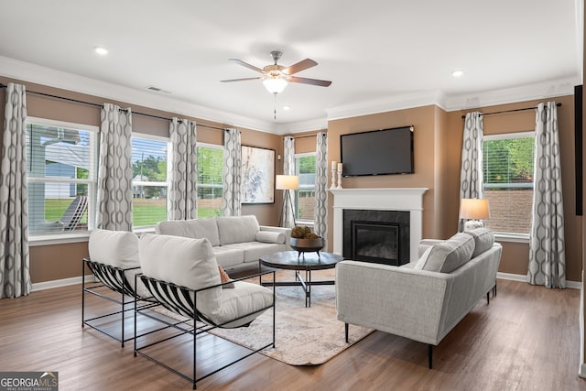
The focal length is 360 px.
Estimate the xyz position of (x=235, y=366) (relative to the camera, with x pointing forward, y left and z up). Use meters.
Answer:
(2.61, 0.42, -1.25)

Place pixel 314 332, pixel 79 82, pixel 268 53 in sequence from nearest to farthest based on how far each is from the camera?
pixel 314 332, pixel 268 53, pixel 79 82

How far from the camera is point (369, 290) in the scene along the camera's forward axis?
2.85 meters

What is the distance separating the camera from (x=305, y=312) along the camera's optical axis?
379 cm

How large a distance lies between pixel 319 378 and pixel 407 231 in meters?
3.76

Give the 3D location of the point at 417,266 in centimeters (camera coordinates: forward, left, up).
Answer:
(299, -104, -59)

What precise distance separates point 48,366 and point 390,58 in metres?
4.41

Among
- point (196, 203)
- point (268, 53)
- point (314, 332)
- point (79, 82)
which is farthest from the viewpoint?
point (196, 203)

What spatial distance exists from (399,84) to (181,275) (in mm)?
4208

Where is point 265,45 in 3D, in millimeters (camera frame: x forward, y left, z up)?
(3869, 302, 1627)

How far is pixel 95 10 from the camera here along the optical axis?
3189 millimetres

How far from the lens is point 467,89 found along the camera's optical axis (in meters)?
5.43

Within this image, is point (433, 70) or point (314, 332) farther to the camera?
point (433, 70)

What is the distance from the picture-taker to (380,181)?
616cm

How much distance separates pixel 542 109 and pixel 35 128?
273 inches

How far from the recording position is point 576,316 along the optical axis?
3.74 metres

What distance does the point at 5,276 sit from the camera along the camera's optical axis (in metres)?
4.28

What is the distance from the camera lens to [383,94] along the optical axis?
5703mm

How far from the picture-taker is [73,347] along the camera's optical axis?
2908 millimetres

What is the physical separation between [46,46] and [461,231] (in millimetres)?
6076

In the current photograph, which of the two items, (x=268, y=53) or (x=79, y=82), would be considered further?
(x=79, y=82)

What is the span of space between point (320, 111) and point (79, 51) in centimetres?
406
